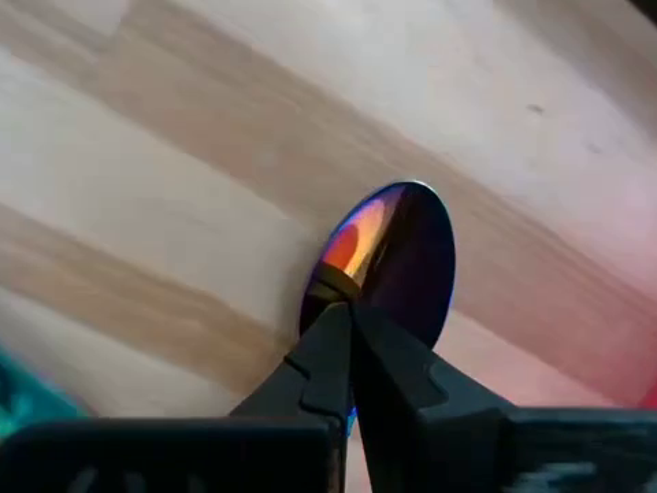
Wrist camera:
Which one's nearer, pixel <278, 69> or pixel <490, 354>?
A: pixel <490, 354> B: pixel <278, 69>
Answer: B
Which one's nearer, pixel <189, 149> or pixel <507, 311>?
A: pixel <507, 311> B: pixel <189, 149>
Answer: B
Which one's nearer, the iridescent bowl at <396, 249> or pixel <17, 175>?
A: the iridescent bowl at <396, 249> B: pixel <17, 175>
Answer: B
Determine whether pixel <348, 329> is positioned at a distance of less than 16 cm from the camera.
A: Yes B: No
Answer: A
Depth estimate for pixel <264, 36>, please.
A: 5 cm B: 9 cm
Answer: B
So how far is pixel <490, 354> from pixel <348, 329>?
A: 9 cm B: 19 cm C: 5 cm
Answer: C
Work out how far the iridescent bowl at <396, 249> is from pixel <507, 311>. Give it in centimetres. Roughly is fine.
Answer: 3 cm
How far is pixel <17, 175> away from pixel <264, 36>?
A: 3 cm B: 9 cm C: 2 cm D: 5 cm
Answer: D
